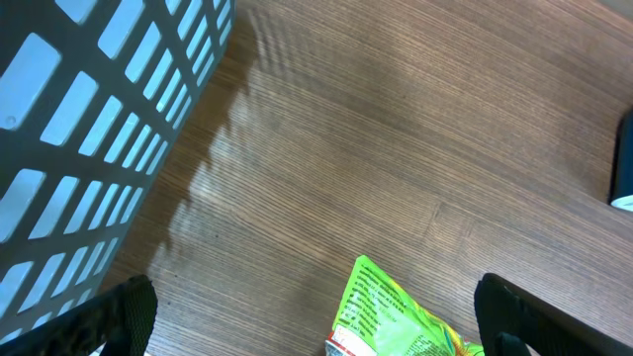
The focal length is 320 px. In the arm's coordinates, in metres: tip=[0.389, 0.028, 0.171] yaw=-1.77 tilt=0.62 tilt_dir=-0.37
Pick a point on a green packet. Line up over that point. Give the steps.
Green packet: at (383, 325)
Where the gripper would land: (291, 251)
Error right in the image: about 0.071 m
Error up in the image: about -0.055 m
Image right, in the arm's axes = (cos(yaw), sin(yaw)) = (cos(-1.77), sin(-1.77)) = (-0.198, -0.980)
Image up, in the arm's axes = (-sin(yaw), cos(yaw)) = (0.980, -0.198)
Move = error right * image right + error up * image up = 0.071 * (-0.198, -0.980) + (-0.055) * (0.980, -0.198) = (-0.068, -0.059) m
Goal = tip + move = (0.389, 0.028) + (-0.068, -0.059) = (0.321, -0.031) m
Distance to move = sqrt((-0.068)^2 + (-0.059)^2) = 0.090 m
Lined up before moving (within 0.02 m)? 0.090 >= 0.02, so no
